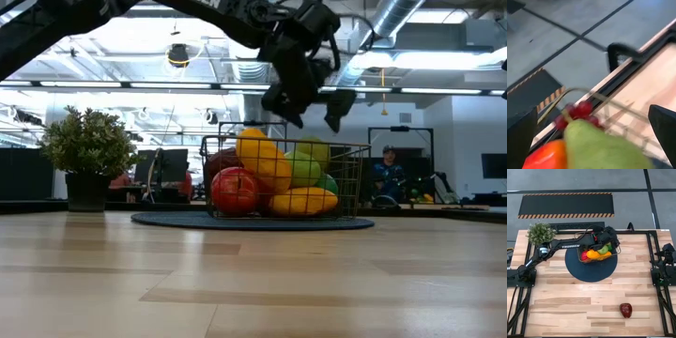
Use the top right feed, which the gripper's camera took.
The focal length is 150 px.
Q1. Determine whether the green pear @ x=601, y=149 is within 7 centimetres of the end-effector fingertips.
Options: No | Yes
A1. Yes

